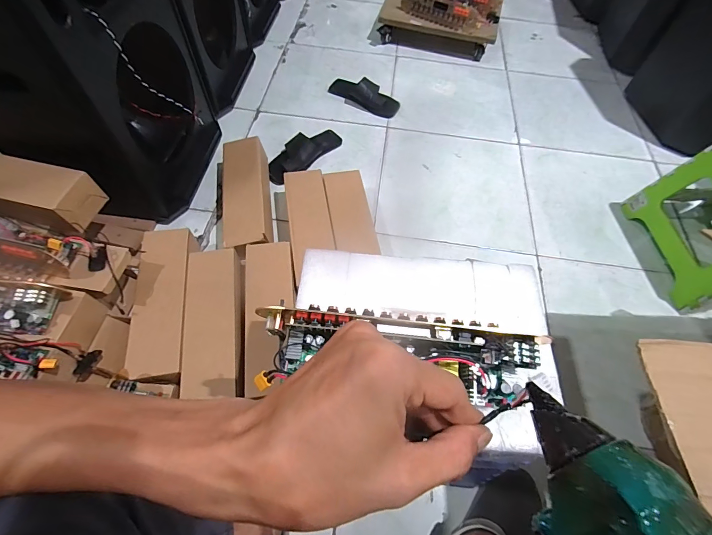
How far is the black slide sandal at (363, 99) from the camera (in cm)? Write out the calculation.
Opposite edges: (334, 80), (397, 111)
Actual size ≈ 21.9 cm
Size in pixels = √((397 - 334)² + (111 - 80)²) = 70 px
Focal length ≈ 350 px
Distance from the camera = focal length × actual size / size in pixels = 350 × 21.9 / 70 = 109.5 cm
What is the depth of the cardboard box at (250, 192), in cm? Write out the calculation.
Opposite edges: (241, 139), (248, 244)
Actual size ≈ 24.9 cm
Size in pixels = √((248 - 241)² + (244 - 139)²) = 105 px
Distance from the camera = focal length × actual size / size in pixels = 350 × 24.9 / 105 = 83.0 cm
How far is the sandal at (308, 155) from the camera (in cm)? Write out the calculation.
Opposite edges: (269, 179), (336, 133)
Actual size ≈ 22.2 cm
Size in pixels = √((336 - 269)² + (179 - 133)²) = 81 px
Distance from the camera = focal length × actual size / size in pixels = 350 × 22.2 / 81 = 95.9 cm
